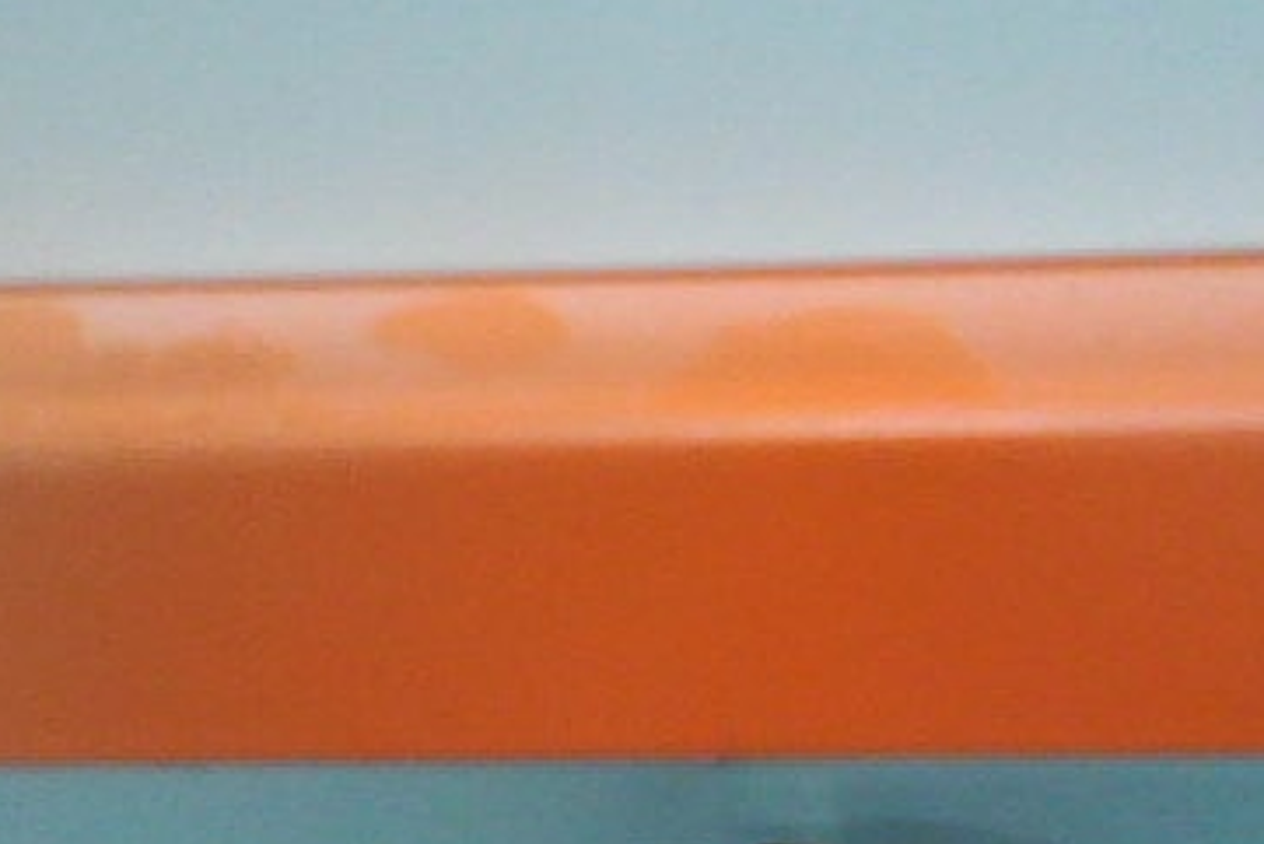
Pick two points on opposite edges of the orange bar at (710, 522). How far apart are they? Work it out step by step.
Physical size ≈ 2.9 cm
Edge pixels: (708, 273), (712, 753)
Apparent size = √((712 − 708)² + (753 − 273)²) = 480 px
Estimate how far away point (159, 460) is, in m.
0.096
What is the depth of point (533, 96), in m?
0.104
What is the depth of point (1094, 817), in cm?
12.9
